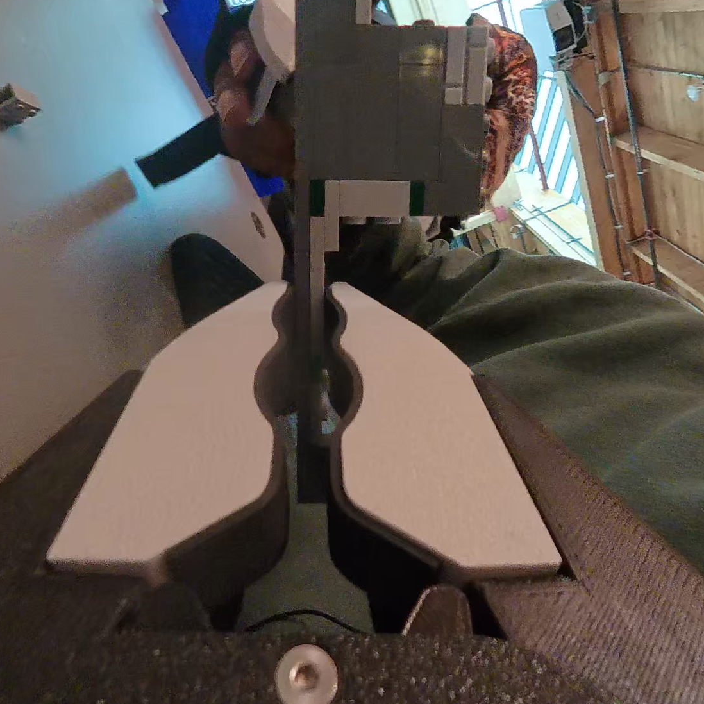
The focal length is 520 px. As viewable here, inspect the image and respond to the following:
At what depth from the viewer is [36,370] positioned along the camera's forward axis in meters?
0.193

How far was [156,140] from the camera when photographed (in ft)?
1.292

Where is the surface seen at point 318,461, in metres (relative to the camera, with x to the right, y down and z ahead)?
(-0.009, 0.026, 0.129)

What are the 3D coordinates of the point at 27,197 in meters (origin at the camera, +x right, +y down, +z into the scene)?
(-0.150, -0.072, 0.222)

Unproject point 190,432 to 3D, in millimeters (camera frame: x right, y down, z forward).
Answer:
(-26, 12, 80)

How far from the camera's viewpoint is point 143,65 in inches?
16.76

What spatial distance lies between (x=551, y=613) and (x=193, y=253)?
1.080 ft

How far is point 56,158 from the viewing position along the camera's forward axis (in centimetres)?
25.4

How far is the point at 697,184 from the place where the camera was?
464.9 cm

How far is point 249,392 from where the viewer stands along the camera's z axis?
0.292 feet

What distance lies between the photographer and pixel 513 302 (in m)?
0.405

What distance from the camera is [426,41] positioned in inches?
4.27

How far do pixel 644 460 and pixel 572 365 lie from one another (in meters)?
0.083

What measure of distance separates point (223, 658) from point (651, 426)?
306mm

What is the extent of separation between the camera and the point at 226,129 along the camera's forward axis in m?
0.269
